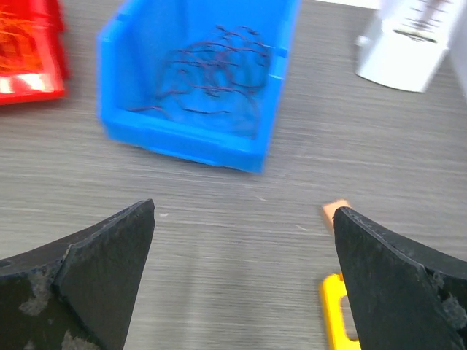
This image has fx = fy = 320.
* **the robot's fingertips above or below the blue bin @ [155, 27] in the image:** below
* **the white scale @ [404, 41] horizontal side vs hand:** right
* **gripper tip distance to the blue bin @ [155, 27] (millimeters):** 264
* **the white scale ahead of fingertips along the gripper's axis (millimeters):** 287
